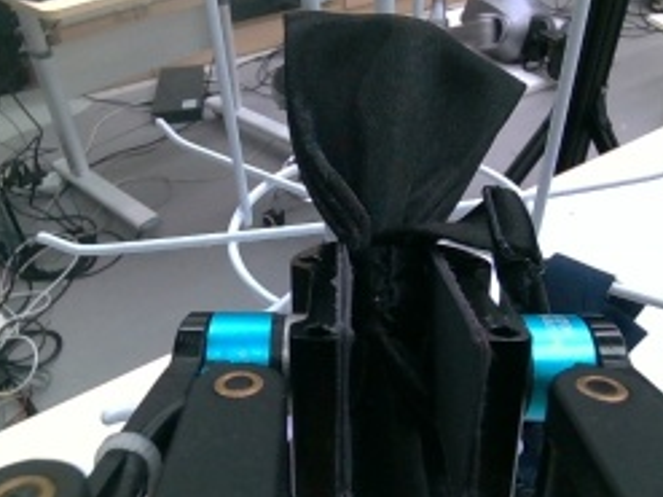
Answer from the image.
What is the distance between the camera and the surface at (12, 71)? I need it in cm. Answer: 231.3 centimeters.
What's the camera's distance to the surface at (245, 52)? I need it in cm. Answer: 254.0 centimeters.
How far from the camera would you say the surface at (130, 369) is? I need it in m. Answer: 1.250 meters.
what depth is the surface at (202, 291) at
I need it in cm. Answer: 143.7 centimeters.
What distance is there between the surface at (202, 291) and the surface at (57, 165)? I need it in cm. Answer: 71.6 centimeters.
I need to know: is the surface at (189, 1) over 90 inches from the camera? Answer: No.
